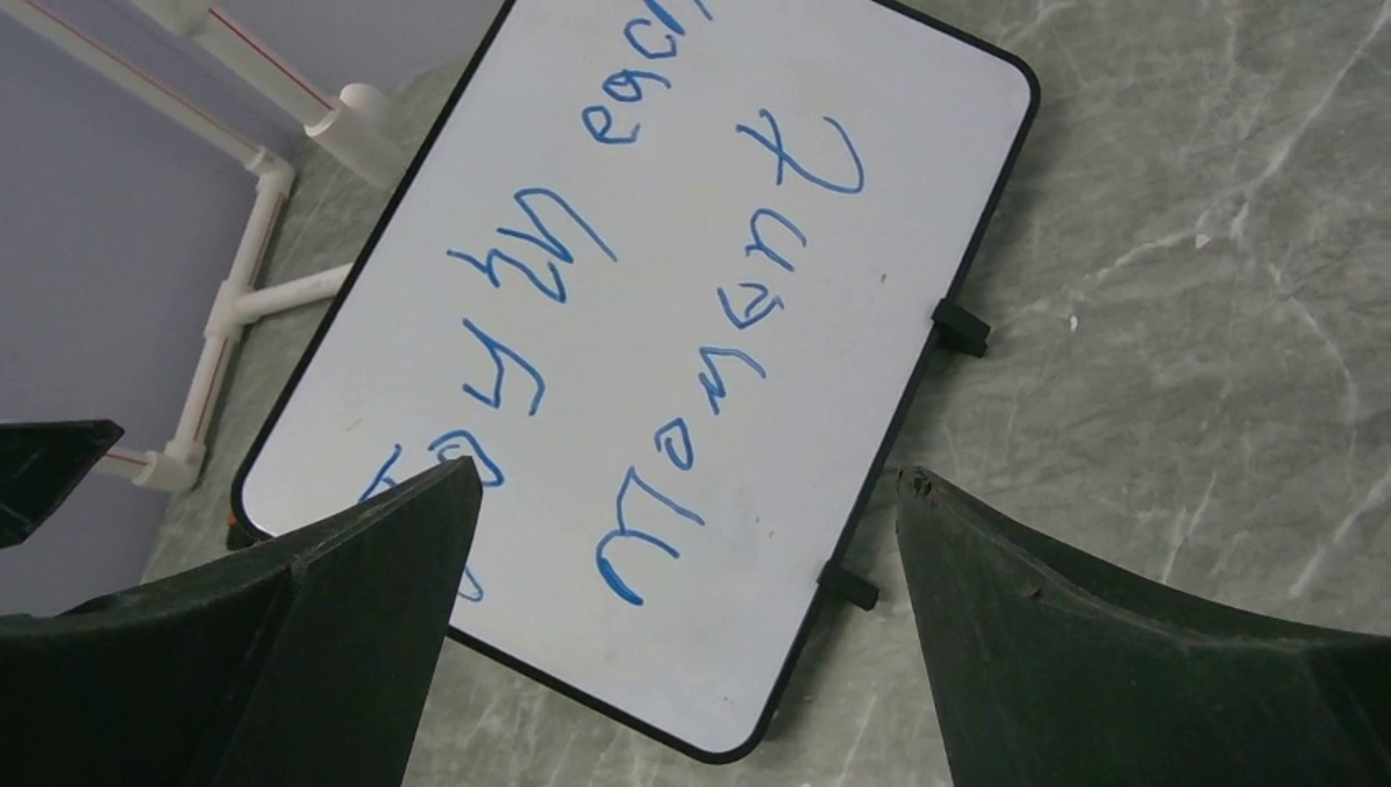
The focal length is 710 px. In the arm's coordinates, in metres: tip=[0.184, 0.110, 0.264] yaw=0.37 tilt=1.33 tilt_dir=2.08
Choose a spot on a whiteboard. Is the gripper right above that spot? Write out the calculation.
Whiteboard: at (630, 320)
Going straight down, the gripper lands at: (940, 614)
Gap right in the picture ≈ -0.120 m
Gap up in the picture ≈ 0.145 m
Picture right, in the arm's axes = (cos(yaw), sin(yaw)) = (cos(0.37), sin(0.37)) = (0.932, 0.362)
Picture up, in the arm's axes = (-sin(yaw), cos(yaw)) = (-0.362, 0.932)
Move = gap right × picture right + gap up × picture up = -0.120 × (0.932, 0.362) + 0.145 × (-0.362, 0.932) = (-0.164, 0.092) m
New position = tip + move = (0.184, 0.110) + (-0.164, 0.092) = (0.020, 0.202) m
Length of the move = √((-0.164)² + 0.092²) = 0.188 m
Lined up (within 0.02 m)? 0.188 ≥ 0.02, so no
